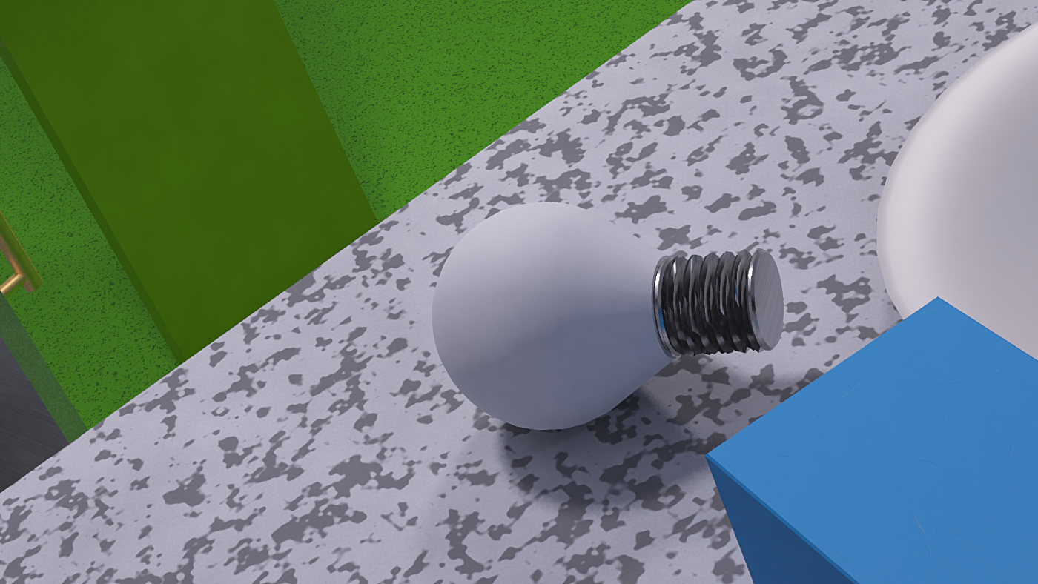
Width-wise, the bulb comes in at 5.0 cm.
Along the camera's viewing axis, the bulb is 49.4 cm out.
The maximum extent of the bulb is roughly 7.1 cm.
